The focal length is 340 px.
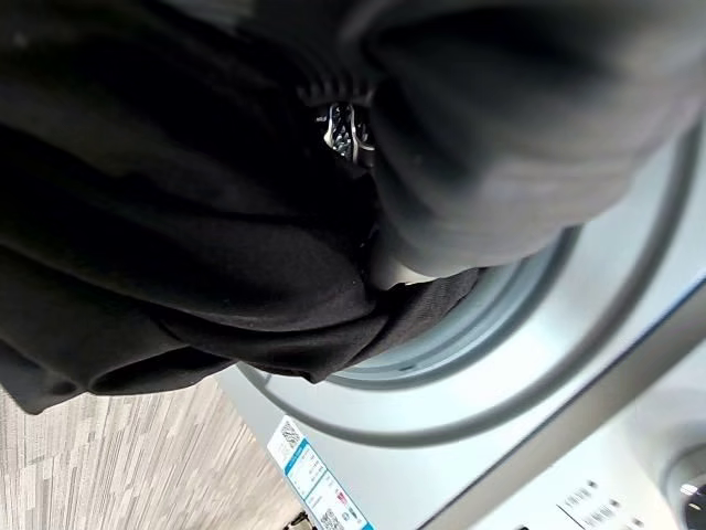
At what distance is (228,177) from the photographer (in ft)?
0.261

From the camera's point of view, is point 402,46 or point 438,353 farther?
point 438,353

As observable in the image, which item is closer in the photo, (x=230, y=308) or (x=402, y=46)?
(x=402, y=46)

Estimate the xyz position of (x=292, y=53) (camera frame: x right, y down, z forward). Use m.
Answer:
(-0.013, -0.045, 0.067)

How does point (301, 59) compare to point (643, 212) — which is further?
point (643, 212)

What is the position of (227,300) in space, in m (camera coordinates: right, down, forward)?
(-0.035, 0.004, 0.091)

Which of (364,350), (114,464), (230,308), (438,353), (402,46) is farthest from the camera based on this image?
(114,464)

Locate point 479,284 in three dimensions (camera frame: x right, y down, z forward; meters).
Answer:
(0.083, -0.001, 0.238)

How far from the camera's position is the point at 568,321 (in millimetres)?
208

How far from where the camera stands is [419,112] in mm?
61

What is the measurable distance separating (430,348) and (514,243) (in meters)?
0.200

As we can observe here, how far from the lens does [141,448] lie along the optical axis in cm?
119.3

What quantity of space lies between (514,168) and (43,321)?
0.109 m

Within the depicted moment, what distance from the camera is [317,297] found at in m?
0.097

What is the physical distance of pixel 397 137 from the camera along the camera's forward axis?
0.215 ft

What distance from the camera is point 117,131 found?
0.068 m

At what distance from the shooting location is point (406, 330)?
0.119 metres

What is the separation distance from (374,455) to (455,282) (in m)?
0.249

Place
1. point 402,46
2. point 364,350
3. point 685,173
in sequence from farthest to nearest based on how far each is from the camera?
point 685,173 → point 364,350 → point 402,46

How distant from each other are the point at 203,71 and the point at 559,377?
0.235m

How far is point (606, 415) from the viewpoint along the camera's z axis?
0.203 metres

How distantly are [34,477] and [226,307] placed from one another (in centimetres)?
126.2

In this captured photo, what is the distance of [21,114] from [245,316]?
5.9 centimetres
